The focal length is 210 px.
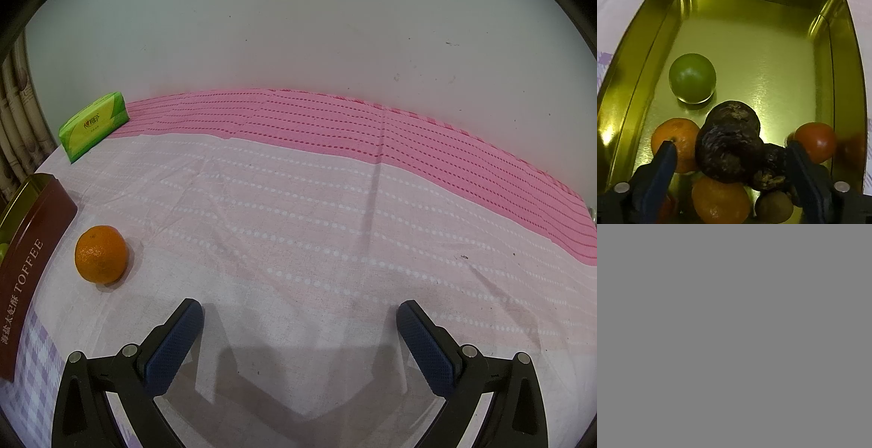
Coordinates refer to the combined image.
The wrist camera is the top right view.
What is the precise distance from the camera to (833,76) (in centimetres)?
18.7

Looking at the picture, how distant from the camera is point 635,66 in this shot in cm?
15.9

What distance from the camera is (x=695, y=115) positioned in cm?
16.8

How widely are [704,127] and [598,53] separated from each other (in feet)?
0.492

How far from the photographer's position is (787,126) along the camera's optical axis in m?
0.171

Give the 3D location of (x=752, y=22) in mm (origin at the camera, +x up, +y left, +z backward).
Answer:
(88, -18, -200)

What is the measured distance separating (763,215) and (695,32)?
16.8 centimetres

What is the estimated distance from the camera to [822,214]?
0.065m

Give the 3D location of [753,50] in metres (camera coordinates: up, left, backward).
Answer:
(0.056, -0.017, -0.190)

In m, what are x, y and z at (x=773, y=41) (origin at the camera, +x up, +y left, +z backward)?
(0.067, -0.038, -0.196)

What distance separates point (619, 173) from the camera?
14.8cm

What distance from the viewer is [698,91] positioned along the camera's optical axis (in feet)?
0.491

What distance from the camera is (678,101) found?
0.560ft

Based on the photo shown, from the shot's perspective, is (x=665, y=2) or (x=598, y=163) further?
(x=665, y=2)

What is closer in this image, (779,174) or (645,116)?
(779,174)

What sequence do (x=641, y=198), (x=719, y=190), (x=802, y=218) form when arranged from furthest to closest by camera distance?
(x=802, y=218) → (x=719, y=190) → (x=641, y=198)

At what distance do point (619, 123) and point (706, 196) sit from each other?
8.8 cm

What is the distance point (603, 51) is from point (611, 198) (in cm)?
16.8

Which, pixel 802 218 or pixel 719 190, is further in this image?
pixel 802 218

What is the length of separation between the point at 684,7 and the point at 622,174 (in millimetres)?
173

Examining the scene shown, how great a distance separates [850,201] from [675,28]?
19.8cm

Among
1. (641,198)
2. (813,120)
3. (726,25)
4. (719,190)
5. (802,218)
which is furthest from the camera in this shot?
(726,25)

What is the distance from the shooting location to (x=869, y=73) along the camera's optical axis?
0.195 m
